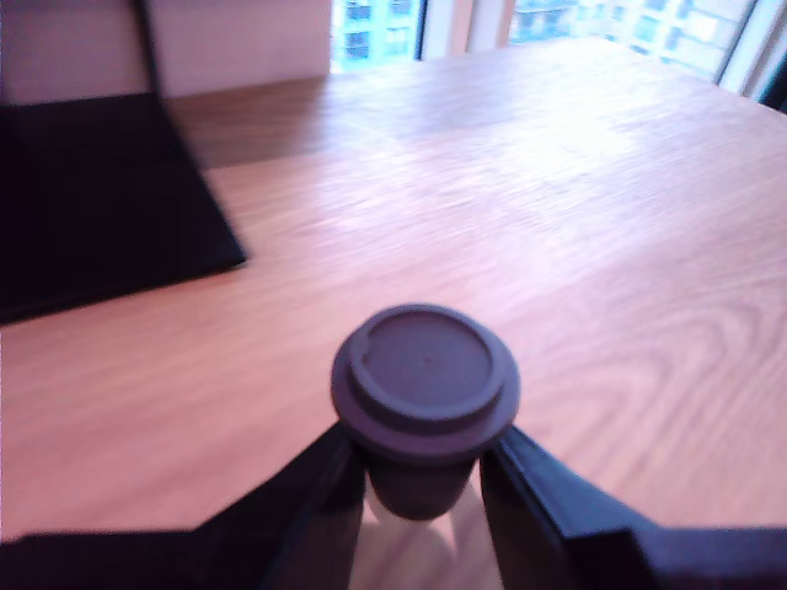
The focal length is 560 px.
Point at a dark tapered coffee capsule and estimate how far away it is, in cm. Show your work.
Location: (424, 381)
Endpoints: (368, 465), (473, 320)
Span in the image = sqrt((473 - 368)^2 + (465 - 320)^2) = 179 px
True span ≈ 3.5 cm
Distance from the camera = focal length * true span / span in the image = 560 * 3.5 / 179 = 10.9 cm
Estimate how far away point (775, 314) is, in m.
0.26
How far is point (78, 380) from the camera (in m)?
0.19
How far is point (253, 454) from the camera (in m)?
0.18
